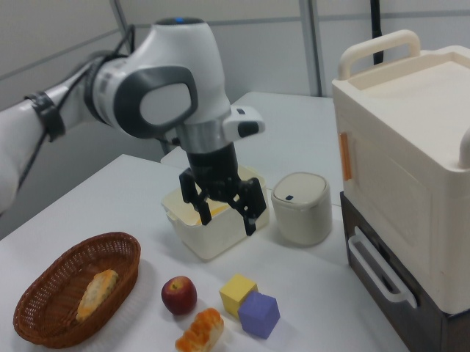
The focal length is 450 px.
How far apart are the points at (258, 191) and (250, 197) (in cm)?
2.0
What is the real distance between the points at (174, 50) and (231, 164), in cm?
19.6
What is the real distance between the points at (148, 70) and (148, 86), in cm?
2.5
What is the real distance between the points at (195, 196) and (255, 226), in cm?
12.0
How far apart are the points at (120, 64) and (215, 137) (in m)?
0.161
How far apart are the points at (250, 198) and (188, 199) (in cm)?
13.1
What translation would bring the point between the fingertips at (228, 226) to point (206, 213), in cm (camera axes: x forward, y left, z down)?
1.5, 3.9, -2.1
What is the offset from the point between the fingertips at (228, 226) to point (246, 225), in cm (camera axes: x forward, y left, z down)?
-4.3, -2.9, -0.7
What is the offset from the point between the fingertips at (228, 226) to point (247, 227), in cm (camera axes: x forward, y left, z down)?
-4.2, -3.1, -0.4
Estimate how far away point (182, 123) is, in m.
0.624
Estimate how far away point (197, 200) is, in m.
0.750
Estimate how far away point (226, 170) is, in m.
0.671
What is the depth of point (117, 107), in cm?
53.8
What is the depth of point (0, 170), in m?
0.477
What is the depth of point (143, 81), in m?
0.535
